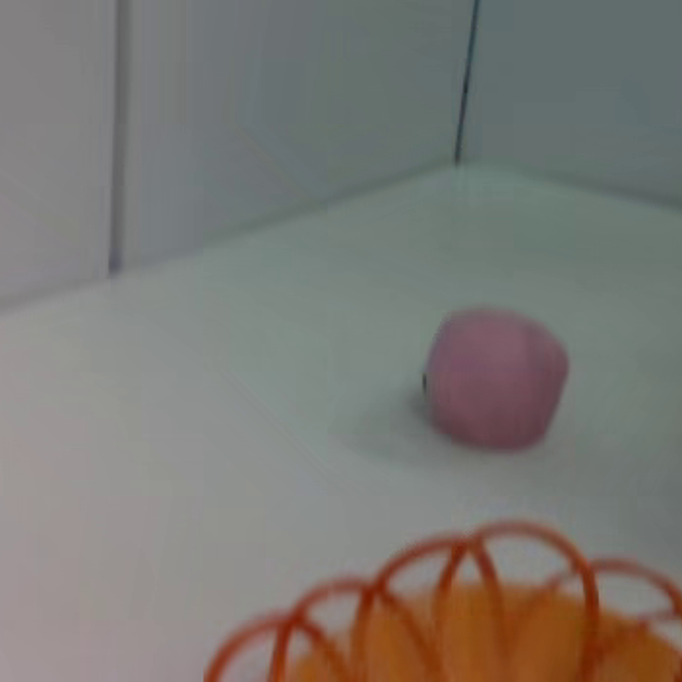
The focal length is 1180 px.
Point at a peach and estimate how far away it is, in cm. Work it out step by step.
Position in the image: (496, 374)
Edges: (471, 445), (515, 312)
Apparent size = sqrt((515 - 471)**2 + (445 - 312)**2) = 140 px
Physical size ~ 5.4 cm
Depth = focal length * physical size / apparent size = 1180 * 5.4 / 140 = 45.5 cm
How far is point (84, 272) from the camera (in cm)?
56.9
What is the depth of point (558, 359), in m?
0.45
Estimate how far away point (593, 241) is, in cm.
73.1
